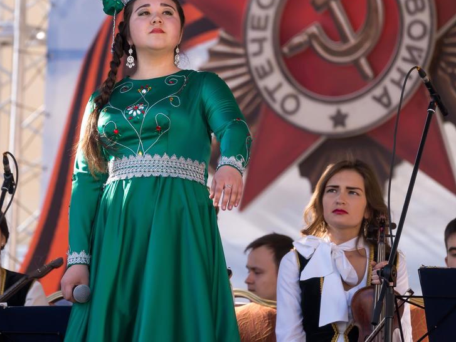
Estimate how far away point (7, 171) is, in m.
16.78
